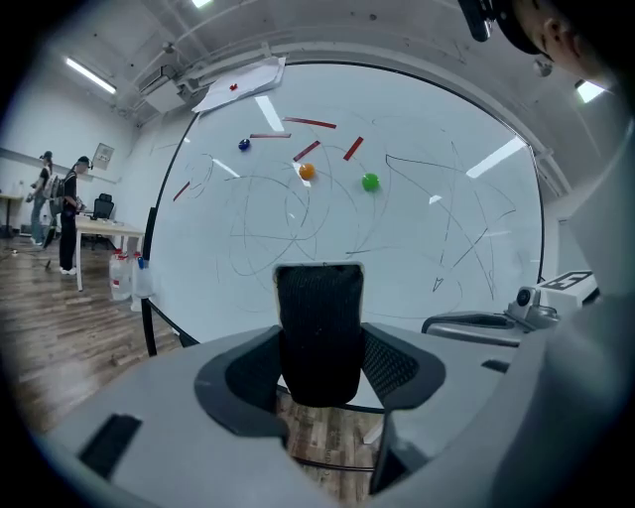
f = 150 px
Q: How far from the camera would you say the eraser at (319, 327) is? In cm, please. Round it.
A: 9 centimeters
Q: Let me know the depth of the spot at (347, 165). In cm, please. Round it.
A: 25 centimeters
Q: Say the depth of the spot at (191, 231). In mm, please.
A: 300 millimeters
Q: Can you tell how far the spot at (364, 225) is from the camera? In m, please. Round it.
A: 0.25 meters
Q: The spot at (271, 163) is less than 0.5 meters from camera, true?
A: yes
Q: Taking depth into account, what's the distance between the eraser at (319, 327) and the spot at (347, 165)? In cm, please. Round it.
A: 27 centimeters
